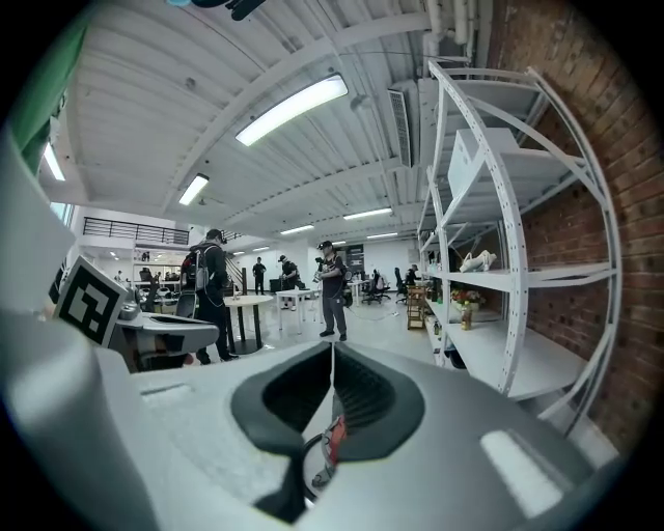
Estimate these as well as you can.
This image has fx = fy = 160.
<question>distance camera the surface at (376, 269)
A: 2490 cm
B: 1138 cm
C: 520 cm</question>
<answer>C</answer>
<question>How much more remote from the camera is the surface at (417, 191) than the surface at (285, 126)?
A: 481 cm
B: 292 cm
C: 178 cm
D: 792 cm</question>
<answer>C</answer>
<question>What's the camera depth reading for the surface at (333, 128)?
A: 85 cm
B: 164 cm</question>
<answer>B</answer>
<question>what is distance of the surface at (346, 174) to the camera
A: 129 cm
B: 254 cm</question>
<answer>B</answer>
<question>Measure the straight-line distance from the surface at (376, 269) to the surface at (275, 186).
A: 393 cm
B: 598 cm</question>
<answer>A</answer>
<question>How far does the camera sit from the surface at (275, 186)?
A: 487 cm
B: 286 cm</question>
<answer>B</answer>
